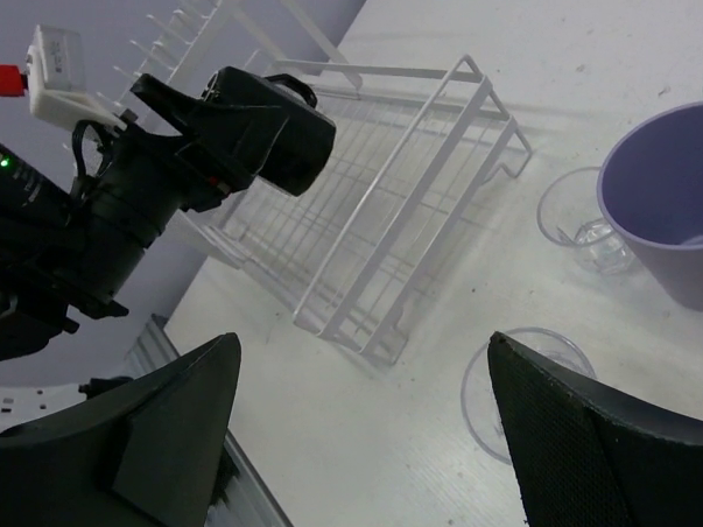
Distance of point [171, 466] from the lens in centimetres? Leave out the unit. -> 9.8
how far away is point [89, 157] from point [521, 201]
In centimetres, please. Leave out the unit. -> 36.5
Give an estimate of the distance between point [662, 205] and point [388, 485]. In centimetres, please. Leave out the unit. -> 30.7
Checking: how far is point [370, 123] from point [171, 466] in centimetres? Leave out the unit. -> 60.0
